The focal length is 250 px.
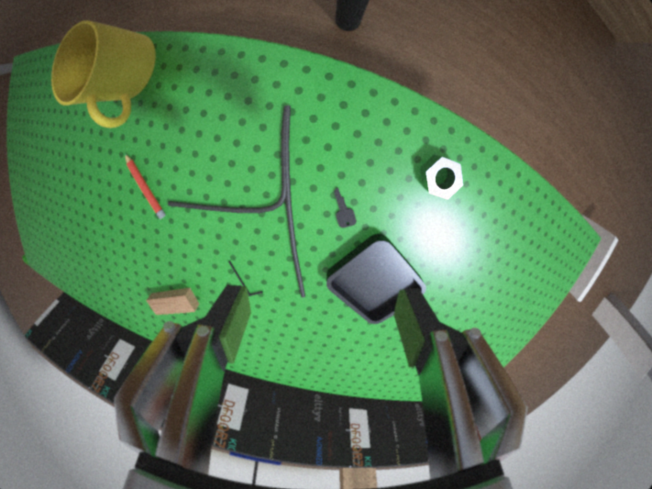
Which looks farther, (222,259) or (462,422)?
(222,259)

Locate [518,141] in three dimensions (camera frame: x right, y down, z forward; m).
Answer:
(0.835, -0.444, 0.810)

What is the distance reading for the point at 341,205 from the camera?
0.860 ft

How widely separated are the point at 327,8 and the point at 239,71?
0.779m

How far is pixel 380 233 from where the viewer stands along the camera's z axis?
28.0 cm

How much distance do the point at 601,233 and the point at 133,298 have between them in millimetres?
1905

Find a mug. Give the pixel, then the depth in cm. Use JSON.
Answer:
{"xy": [111, 73], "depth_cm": 13.1}

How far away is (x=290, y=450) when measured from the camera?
444 millimetres

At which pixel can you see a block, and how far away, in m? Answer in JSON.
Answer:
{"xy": [173, 302], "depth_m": 0.312}

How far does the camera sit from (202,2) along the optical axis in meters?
0.559

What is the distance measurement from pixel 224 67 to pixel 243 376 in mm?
663

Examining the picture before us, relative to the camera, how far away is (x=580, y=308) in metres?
1.341

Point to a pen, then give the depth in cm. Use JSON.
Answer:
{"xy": [144, 187], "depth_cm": 24.2}

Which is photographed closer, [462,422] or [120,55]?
[462,422]

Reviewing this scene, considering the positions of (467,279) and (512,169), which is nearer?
(512,169)

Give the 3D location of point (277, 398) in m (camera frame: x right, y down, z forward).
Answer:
(-0.125, 0.397, 0.561)

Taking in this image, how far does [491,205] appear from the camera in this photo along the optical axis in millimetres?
260

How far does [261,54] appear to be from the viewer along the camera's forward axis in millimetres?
189

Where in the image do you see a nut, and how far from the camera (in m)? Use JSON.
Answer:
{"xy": [450, 179], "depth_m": 0.238}

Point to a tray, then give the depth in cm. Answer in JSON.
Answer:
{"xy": [372, 278], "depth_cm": 30.5}

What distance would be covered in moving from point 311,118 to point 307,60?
0.060 meters

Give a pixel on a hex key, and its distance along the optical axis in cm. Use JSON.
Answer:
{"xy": [241, 281], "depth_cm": 30.9}

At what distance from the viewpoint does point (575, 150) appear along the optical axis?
30.98 inches
